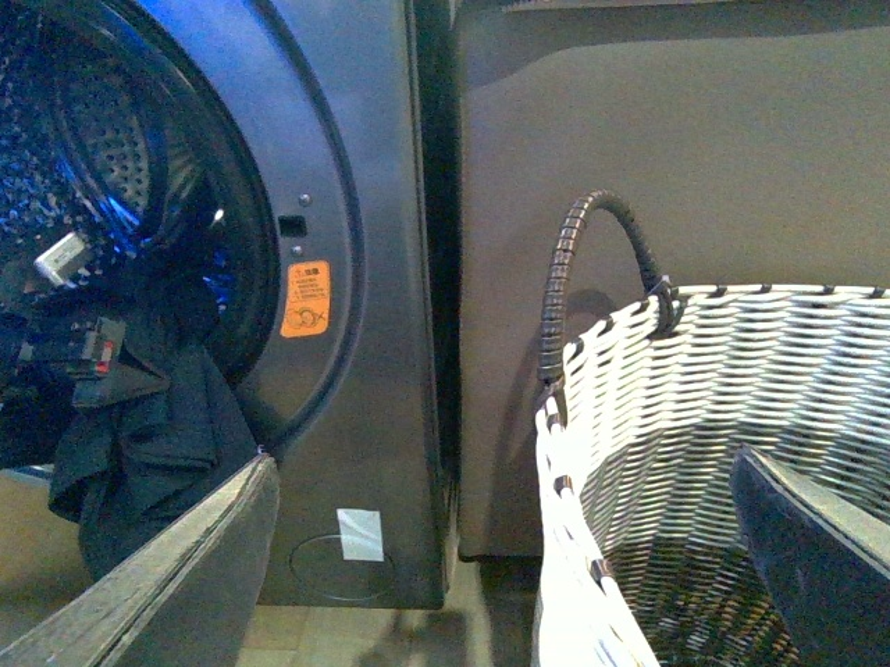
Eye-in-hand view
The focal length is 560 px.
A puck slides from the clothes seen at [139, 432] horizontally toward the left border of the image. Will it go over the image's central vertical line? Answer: no
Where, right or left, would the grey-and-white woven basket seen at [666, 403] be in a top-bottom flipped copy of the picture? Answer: right
